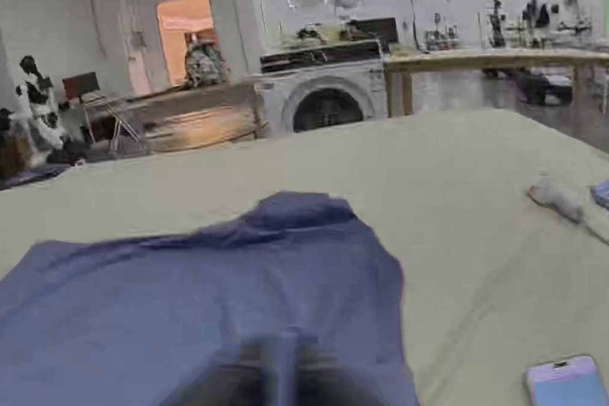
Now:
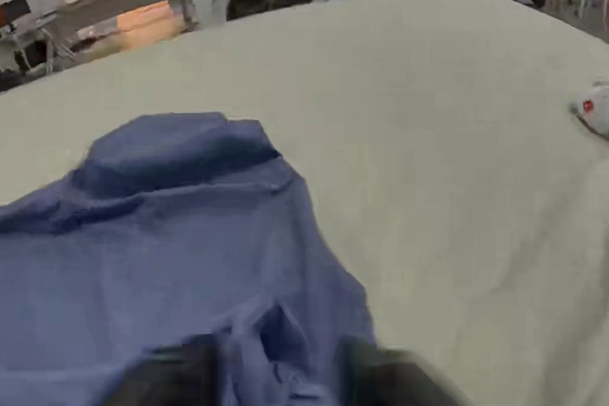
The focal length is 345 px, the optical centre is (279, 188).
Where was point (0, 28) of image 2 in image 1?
[70, 99]
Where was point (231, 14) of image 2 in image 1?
[296, 121]
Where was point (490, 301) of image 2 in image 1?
[451, 270]
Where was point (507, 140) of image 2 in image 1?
[476, 210]
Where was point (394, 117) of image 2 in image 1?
[414, 200]
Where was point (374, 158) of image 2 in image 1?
[402, 220]
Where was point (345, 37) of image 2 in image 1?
[388, 150]
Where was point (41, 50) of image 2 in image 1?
[108, 126]
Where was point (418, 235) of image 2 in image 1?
[420, 249]
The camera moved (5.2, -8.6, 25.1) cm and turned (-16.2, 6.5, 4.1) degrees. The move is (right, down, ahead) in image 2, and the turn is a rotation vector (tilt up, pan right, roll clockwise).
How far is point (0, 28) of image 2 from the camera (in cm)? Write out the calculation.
Match in image 1: (70, 99)
Lens distortion: too large to triangulate
Depth by eye: about 371.4 cm
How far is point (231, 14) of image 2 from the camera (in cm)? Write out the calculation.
Match in image 1: (296, 121)
Lens distortion: too large to triangulate
Depth by eye: about 128.8 cm
